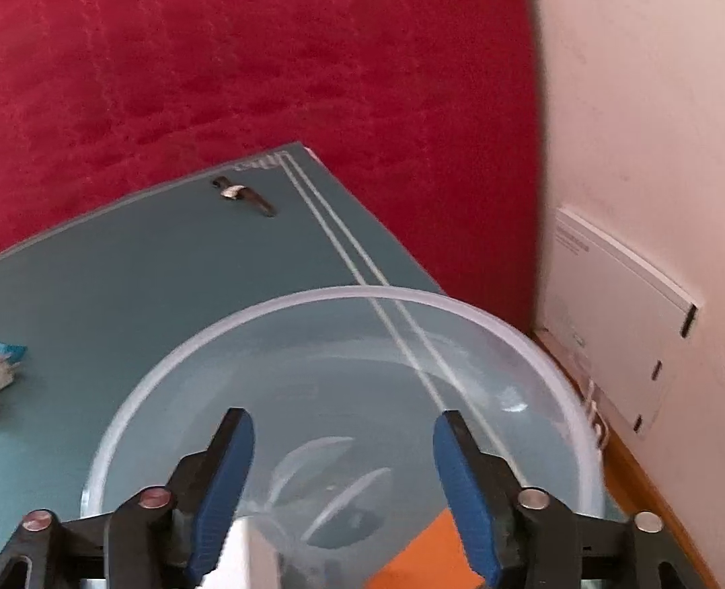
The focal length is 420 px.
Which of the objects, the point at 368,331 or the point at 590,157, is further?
the point at 590,157

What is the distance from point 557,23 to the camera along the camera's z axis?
621 millimetres

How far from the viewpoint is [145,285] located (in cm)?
36.0

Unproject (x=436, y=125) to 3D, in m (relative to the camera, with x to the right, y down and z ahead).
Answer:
(0.139, -0.314, 0.722)

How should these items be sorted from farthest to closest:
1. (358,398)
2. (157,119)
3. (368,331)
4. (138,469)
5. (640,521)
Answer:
(157,119) > (368,331) > (358,398) > (138,469) > (640,521)

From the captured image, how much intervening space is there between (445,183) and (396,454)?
68.0cm

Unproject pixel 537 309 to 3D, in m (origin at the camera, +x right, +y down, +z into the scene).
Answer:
(0.460, 0.037, 1.025)

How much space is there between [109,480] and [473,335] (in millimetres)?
200

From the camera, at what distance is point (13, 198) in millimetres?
542

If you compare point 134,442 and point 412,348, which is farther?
point 412,348

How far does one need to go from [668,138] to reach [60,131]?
996mm

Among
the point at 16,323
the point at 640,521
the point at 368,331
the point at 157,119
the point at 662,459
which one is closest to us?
the point at 640,521

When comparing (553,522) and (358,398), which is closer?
(553,522)

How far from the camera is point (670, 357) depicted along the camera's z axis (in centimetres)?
59.5

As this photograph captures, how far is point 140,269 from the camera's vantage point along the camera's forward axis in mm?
388

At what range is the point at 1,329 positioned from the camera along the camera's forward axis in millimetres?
342

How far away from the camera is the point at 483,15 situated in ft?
2.069

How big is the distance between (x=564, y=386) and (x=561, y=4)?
786 millimetres

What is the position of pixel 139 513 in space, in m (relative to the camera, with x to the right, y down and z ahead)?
(-0.045, 0.044, 0.067)

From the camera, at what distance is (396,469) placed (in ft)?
0.612

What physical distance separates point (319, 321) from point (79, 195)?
61.1cm

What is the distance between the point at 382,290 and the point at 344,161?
20.50 inches

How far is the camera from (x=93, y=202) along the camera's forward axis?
0.606 m
